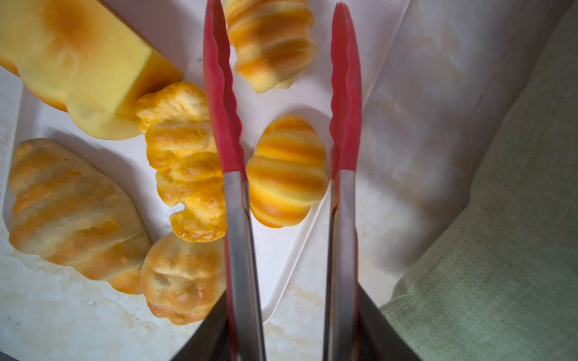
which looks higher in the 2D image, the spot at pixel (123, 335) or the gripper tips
the gripper tips
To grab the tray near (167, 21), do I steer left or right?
left
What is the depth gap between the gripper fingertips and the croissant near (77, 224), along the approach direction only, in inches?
~2.4 in
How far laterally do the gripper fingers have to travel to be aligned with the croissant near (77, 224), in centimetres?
left by 16.6 cm
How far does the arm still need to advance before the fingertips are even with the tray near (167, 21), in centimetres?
~14.7 cm
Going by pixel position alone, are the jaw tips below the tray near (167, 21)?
yes
